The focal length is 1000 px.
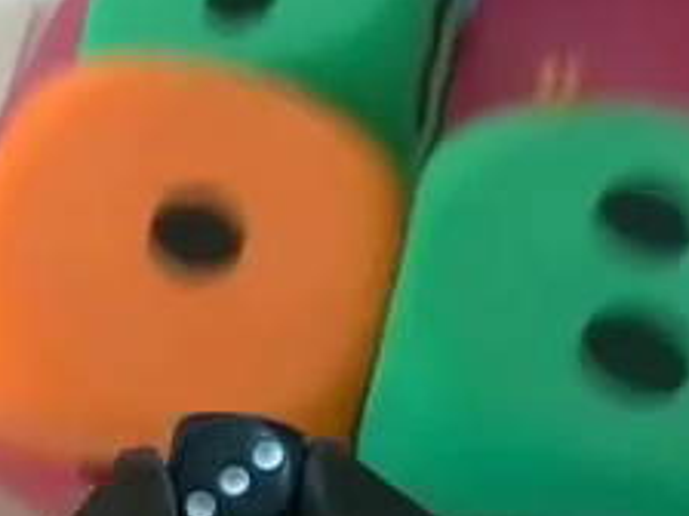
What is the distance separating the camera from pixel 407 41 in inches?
8.60

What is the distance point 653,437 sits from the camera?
0.16 meters

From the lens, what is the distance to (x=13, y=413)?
0.15 m

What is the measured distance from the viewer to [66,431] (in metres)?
0.15

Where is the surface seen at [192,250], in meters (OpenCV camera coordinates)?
(-0.027, -0.001, 0.172)

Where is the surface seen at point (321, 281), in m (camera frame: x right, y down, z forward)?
(-0.005, 0.004, 0.169)

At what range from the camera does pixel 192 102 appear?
0.607 feet

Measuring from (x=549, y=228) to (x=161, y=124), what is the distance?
0.07 m

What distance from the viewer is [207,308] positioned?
16.4 centimetres

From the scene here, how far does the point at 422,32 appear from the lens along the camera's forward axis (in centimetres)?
22.5

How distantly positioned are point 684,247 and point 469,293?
0.112ft

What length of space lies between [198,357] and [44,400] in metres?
0.03

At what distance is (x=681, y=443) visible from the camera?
0.16 metres

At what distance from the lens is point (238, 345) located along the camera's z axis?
0.530 ft

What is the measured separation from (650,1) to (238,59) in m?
0.16

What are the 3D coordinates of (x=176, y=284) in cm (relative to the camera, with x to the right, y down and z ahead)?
(-2.9, 0.4, 16.7)

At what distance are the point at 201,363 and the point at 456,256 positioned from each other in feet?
0.15
